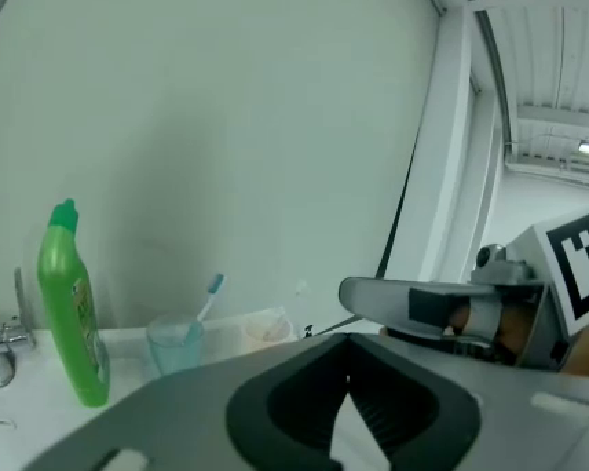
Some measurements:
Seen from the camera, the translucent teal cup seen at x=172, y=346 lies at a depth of 0.25 meters.
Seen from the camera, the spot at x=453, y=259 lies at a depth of 1.44 meters.
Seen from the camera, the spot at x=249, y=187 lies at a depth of 0.55 meters.
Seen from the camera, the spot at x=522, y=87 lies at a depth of 1.05 meters.
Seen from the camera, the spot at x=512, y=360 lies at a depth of 0.06 meters.
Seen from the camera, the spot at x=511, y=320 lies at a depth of 0.07 meters.
